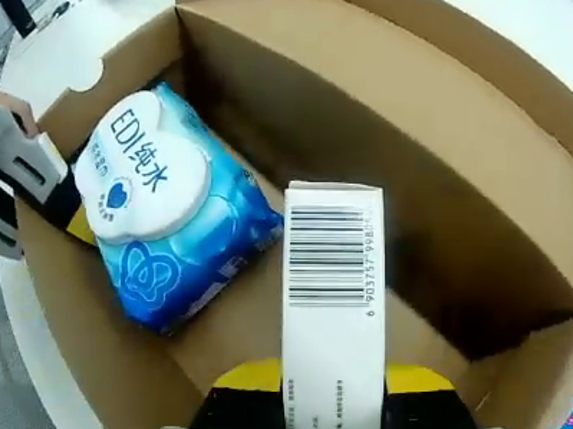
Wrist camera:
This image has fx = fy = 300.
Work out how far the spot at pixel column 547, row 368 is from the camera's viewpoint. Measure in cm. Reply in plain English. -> About 6.9 cm from the camera.
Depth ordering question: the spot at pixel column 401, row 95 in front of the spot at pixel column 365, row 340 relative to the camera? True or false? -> False.
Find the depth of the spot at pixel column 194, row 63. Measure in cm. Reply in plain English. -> 19.3 cm from the camera.
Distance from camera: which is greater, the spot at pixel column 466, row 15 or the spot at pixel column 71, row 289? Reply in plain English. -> Probably the spot at pixel column 466, row 15.
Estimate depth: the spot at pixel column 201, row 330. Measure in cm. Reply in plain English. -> 16.5 cm, roughly.
